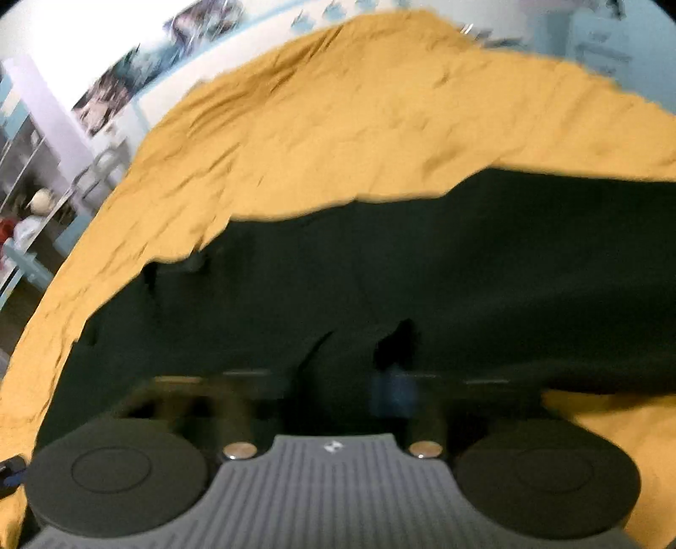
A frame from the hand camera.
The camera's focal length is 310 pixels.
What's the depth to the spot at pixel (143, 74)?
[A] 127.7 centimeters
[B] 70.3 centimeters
A
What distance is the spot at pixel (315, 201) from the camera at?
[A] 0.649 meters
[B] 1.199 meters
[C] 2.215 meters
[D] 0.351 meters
D
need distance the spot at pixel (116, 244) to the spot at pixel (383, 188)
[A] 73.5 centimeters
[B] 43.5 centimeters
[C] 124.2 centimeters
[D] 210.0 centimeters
A
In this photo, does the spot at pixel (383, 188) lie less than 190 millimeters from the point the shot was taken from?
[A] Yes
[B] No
B
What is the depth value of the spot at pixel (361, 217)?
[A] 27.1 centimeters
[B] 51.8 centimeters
A
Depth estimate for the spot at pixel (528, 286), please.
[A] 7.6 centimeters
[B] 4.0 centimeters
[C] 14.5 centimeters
C
